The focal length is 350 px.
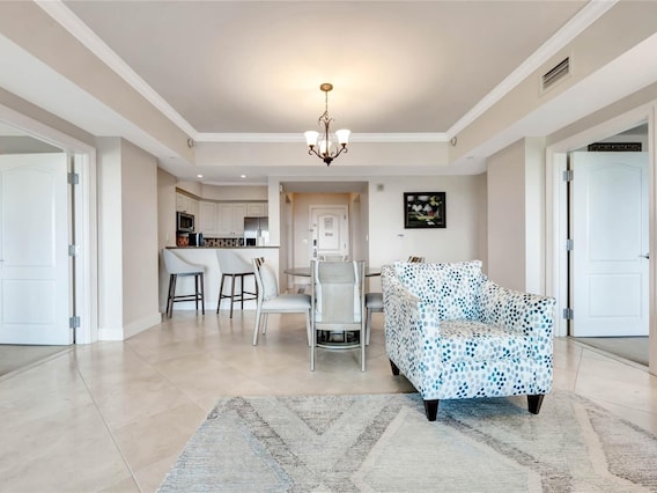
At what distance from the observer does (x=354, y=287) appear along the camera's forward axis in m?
2.71

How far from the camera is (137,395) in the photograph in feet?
7.23

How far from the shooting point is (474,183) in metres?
5.72

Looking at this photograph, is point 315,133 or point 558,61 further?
point 315,133

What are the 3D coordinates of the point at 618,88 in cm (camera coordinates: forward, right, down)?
(263, 217, -118)

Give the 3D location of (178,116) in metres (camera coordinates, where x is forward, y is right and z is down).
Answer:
(3.99, -1.73, -1.50)

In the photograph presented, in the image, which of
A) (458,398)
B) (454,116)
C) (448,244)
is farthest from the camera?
(448,244)

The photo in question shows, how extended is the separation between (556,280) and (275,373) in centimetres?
302

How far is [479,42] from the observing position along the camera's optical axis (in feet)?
8.55

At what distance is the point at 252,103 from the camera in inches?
144

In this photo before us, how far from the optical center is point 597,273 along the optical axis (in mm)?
3566

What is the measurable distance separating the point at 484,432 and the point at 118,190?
12.4 ft

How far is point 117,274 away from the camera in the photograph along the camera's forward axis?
141 inches

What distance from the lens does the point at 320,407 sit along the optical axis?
2.02 m

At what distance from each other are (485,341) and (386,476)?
0.85m

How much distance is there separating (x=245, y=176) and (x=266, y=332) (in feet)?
9.18

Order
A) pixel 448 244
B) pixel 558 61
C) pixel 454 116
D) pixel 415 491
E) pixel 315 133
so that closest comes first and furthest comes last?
pixel 415 491 → pixel 558 61 → pixel 315 133 → pixel 454 116 → pixel 448 244

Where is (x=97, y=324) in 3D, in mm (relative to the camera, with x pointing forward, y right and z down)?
(3546, -2375, 803)

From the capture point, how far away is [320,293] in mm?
2712

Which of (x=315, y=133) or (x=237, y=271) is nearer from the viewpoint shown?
(x=315, y=133)

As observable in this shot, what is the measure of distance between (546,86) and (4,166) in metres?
4.92

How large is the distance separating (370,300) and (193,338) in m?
1.88

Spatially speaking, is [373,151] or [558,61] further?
[373,151]
